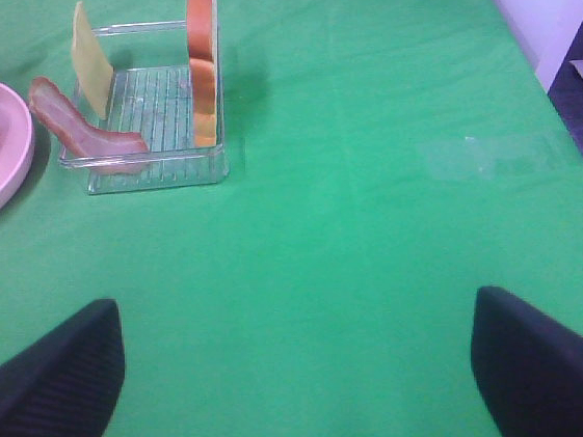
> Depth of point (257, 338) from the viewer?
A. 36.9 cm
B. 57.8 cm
A. 36.9 cm
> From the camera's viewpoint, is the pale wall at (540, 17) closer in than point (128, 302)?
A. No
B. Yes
A. No
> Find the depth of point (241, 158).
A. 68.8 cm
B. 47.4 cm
B. 47.4 cm
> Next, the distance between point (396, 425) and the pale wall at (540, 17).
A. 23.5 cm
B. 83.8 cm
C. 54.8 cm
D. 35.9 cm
C. 54.8 cm
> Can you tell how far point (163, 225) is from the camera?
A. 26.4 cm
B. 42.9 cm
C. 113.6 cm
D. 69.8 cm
B. 42.9 cm
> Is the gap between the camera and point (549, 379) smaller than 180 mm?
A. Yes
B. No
A. Yes
